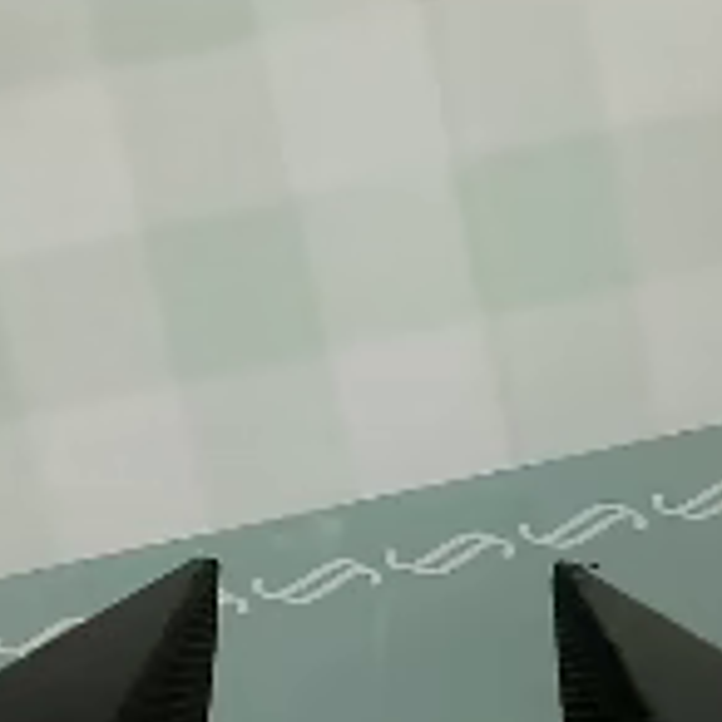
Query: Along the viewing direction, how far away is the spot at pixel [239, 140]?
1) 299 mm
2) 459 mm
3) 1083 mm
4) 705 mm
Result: 1
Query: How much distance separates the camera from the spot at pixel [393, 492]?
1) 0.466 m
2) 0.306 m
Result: 2
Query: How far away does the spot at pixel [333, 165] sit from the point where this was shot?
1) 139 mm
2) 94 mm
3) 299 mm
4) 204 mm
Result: 3
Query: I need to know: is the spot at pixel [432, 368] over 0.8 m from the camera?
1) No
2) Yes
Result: 1
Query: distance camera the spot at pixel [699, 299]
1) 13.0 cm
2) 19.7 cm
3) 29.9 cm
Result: 3
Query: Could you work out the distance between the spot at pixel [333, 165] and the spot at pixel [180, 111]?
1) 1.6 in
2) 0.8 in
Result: 1
